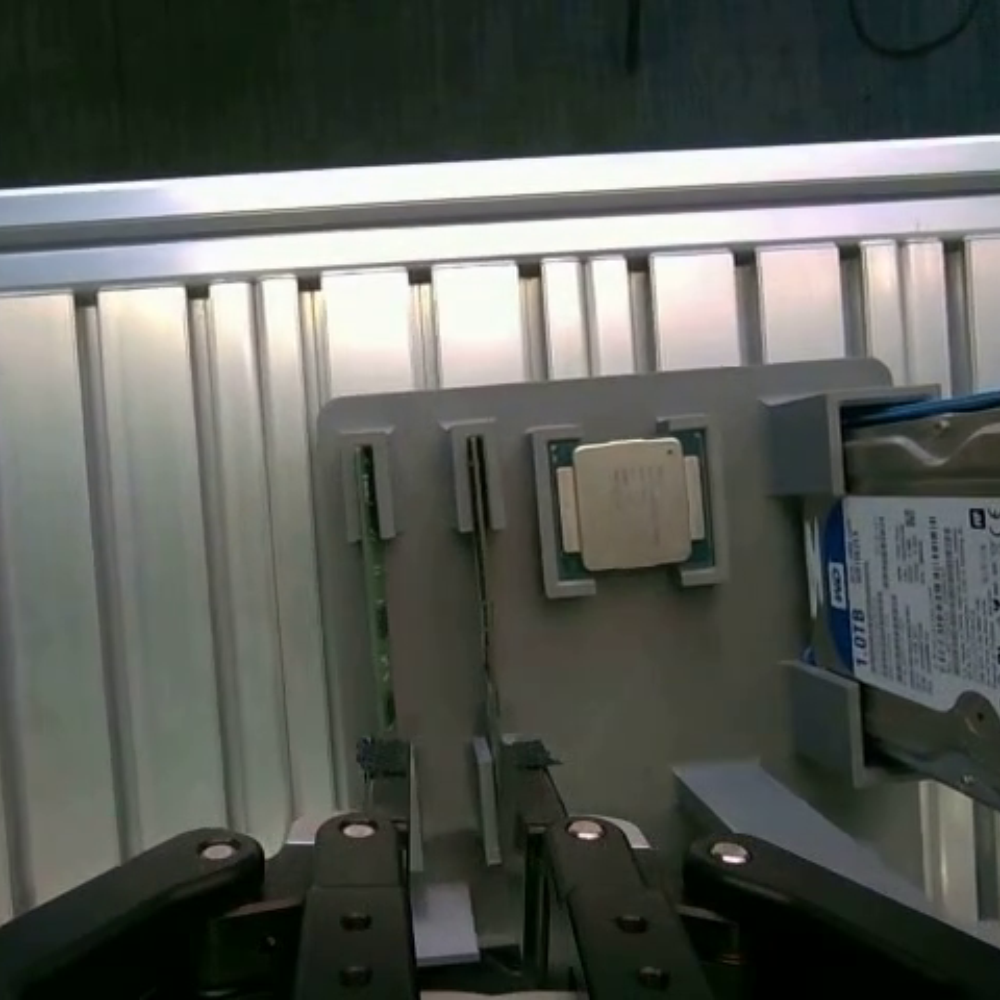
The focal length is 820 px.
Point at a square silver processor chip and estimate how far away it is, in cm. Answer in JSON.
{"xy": [634, 515], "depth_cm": 27.8}
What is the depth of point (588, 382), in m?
0.292
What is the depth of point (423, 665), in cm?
28.9
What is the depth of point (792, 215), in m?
0.300
